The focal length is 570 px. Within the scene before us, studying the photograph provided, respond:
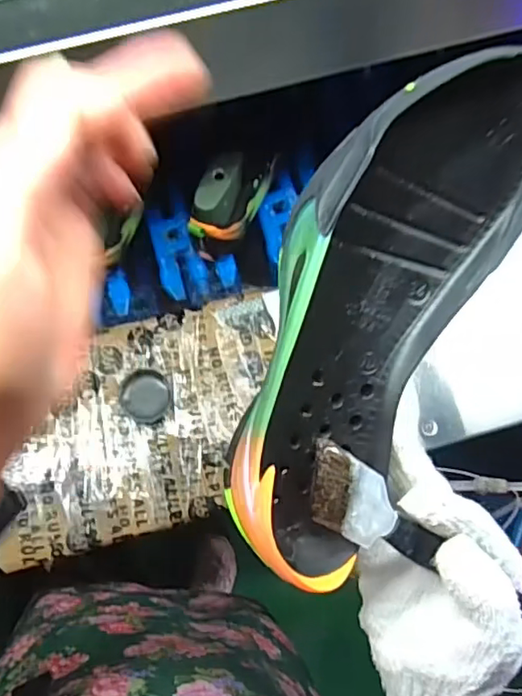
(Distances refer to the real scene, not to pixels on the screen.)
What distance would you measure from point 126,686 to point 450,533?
0.278 meters

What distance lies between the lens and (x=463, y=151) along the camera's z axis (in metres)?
0.271

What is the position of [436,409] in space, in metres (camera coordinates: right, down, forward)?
(0.347, 0.143, 1.183)

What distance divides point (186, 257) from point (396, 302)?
1.596ft

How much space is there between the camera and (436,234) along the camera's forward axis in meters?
0.285

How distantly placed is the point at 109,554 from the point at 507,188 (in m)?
1.239

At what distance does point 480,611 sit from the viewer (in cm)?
27.0

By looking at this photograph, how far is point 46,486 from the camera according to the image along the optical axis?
61.4 cm

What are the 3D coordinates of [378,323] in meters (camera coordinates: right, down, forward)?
(0.055, -0.007, 0.286)

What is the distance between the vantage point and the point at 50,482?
61.5cm

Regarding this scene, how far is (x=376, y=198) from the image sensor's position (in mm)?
267

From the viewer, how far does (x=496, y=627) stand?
270 mm

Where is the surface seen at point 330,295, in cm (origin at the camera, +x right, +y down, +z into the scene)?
(3.0, -2.0, 27.2)

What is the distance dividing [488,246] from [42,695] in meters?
0.424

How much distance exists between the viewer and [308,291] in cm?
24.8

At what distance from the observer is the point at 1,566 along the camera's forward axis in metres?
0.579

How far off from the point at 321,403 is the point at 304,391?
1.2 centimetres
